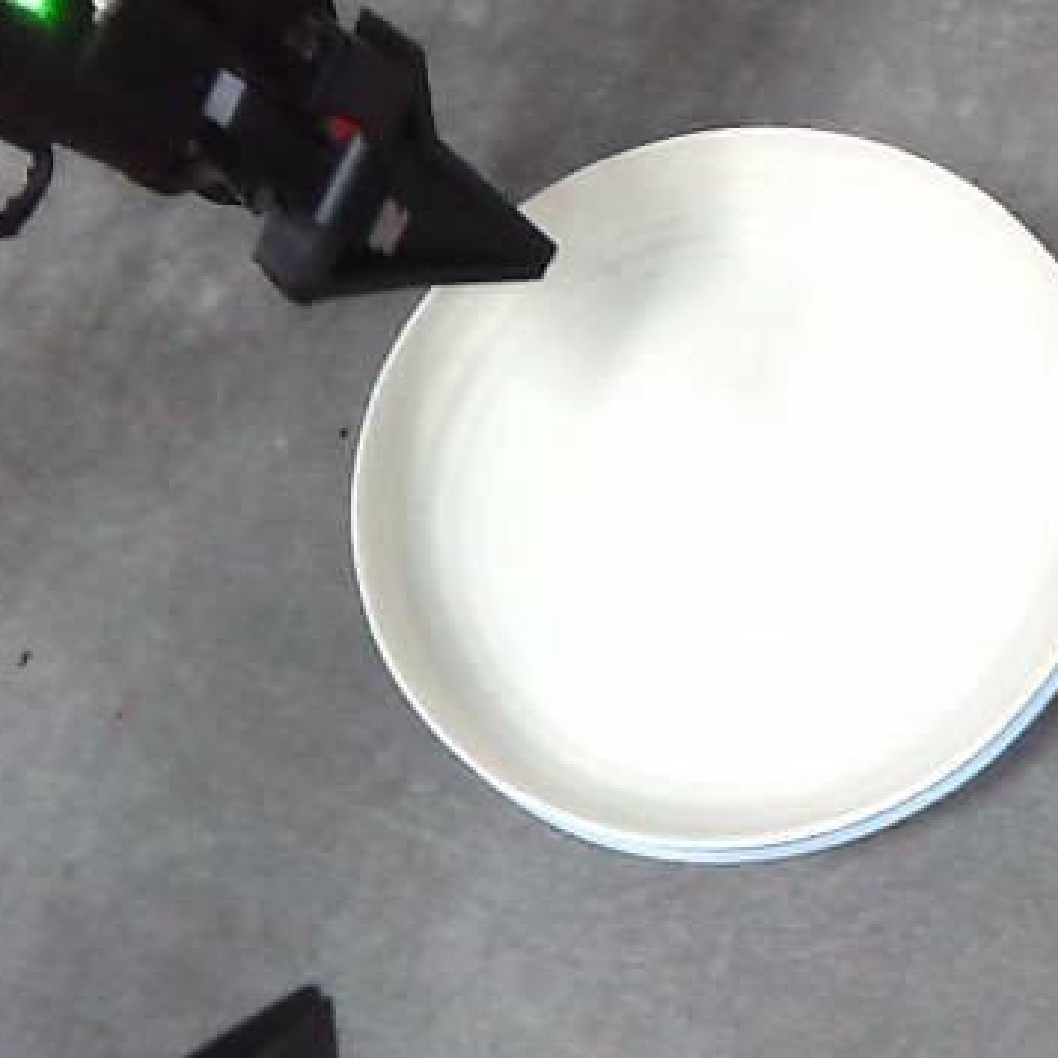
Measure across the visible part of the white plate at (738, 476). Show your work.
True span ≈ 20.4 cm
Edges: (465, 759), (1028, 229)
Span in pixels = sqrt((1028 - 465)^2 + (759 - 229)^2) = 773 px
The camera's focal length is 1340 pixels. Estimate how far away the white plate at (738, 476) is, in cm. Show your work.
Distance = focal length * true span / span in pixels = 1340 * 20.4 / 773 = 35.4 cm
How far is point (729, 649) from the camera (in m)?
0.361
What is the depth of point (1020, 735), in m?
0.342
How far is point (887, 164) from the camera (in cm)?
37.3
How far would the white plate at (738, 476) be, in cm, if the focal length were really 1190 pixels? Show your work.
Distance = focal length * true span / span in pixels = 1190 * 20.4 / 773 = 31.4 cm
